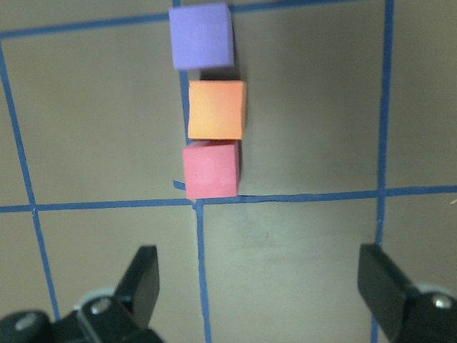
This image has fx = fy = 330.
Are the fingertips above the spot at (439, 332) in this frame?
yes

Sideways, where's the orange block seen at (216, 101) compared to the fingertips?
left 3.6cm

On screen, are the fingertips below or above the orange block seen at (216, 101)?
below

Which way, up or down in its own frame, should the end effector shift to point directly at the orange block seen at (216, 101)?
up

